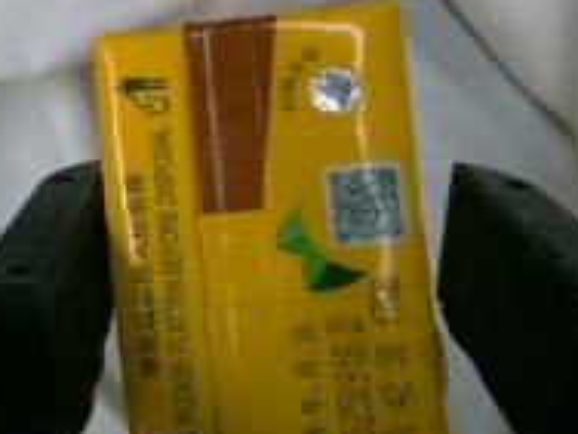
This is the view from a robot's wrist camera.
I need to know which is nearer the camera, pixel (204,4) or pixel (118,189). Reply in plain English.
It's pixel (118,189).
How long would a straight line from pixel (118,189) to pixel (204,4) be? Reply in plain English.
approx 11.1 centimetres
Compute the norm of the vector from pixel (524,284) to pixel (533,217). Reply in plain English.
0.8 centimetres or so.
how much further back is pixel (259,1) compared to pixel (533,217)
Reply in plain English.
That's about 9.6 centimetres.
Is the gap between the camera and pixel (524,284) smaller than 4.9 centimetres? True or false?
false
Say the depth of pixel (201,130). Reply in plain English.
Depth: 8.2 centimetres.
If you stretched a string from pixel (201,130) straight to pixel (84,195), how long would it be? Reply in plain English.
It comes to 1.7 centimetres.
